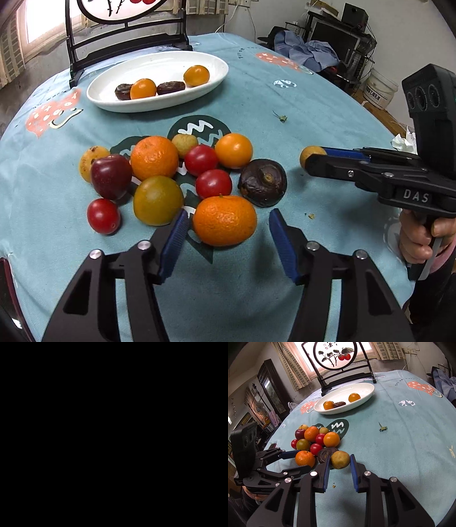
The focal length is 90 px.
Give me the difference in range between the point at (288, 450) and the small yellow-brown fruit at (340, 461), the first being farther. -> 0.153 m
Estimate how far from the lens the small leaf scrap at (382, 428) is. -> 0.169 m
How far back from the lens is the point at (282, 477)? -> 0.100 m
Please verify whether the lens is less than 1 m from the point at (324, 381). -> yes
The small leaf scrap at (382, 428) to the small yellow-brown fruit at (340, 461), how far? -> 0.117 m
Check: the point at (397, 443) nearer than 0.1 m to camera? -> no
